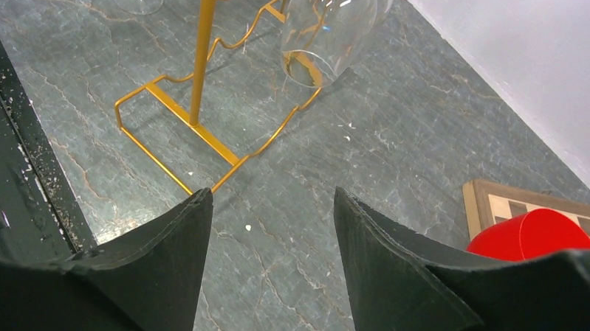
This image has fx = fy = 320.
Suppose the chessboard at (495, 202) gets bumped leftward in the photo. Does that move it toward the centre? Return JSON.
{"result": "yes"}
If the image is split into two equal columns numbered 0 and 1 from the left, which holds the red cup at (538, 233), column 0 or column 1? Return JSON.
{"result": "column 1"}
